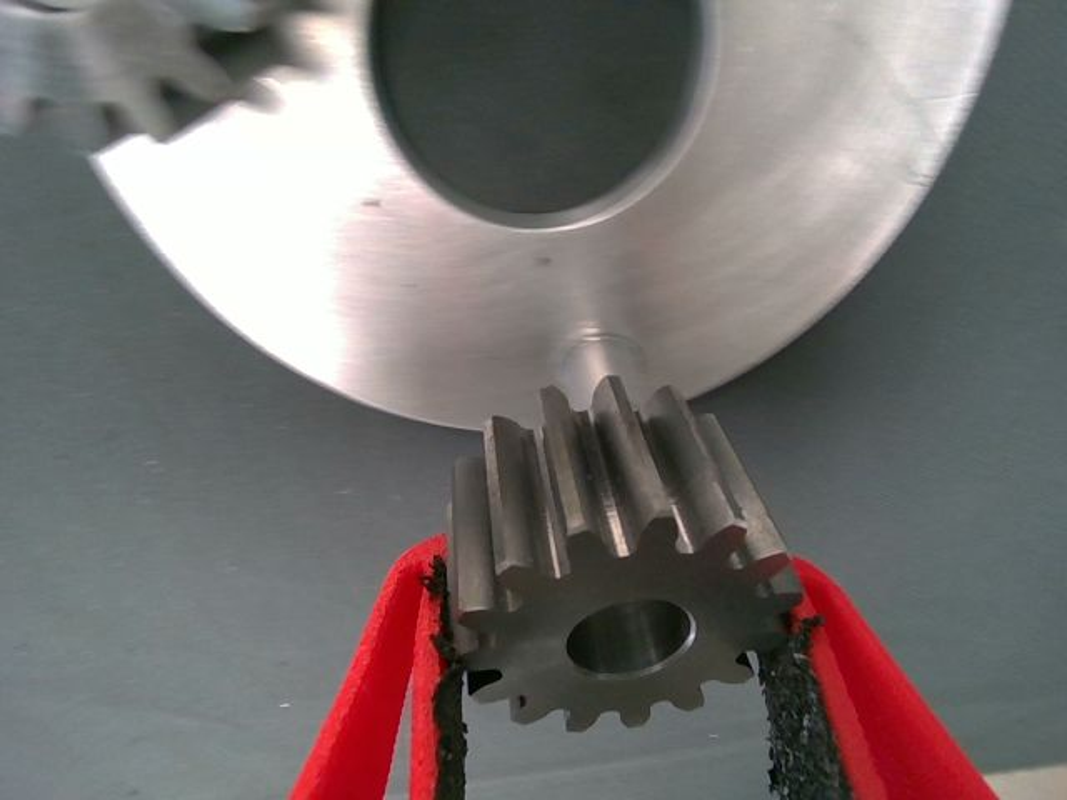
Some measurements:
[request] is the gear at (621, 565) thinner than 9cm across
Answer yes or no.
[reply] yes
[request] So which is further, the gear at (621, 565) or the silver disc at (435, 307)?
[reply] silver disc
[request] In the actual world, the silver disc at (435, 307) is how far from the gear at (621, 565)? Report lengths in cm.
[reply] 6.2
